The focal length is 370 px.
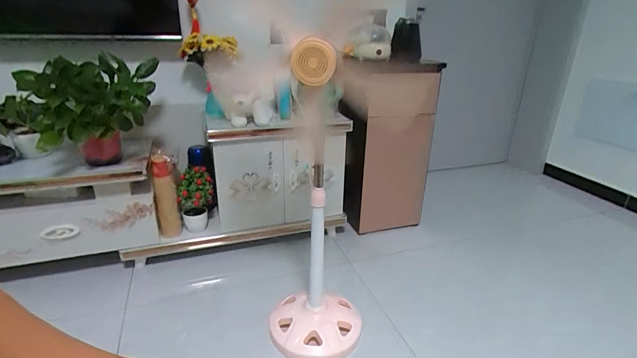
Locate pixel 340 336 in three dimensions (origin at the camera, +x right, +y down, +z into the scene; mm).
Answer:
(65, 453, 1063)

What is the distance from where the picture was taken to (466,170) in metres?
2.50

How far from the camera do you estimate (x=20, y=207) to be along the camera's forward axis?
47.65 inches

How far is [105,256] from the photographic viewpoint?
130.6 cm

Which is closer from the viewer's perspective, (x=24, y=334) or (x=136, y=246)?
(x=24, y=334)

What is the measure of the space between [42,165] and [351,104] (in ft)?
3.43

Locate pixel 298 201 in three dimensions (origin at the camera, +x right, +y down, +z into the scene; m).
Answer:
(-0.075, 0.088, 1.421)

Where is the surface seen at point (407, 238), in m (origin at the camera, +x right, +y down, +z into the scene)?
(0.389, 0.260, 1.617)

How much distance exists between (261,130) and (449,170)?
160.0 centimetres

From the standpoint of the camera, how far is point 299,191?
141.2cm

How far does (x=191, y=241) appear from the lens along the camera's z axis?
1361 millimetres

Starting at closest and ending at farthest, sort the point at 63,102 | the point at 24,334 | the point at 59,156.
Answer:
the point at 24,334
the point at 63,102
the point at 59,156

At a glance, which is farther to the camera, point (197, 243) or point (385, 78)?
point (197, 243)

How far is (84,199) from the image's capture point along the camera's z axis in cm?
123.5

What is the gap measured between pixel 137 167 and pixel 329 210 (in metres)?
0.76

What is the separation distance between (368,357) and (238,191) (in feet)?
2.77

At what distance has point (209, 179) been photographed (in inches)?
53.09

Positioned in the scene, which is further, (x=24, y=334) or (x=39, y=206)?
(x=39, y=206)

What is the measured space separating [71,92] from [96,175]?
278 mm

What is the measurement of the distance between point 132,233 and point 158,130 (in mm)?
425

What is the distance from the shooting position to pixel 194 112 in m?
1.42

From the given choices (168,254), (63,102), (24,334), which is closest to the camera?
(24,334)

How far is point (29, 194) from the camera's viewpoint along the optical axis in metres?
1.22
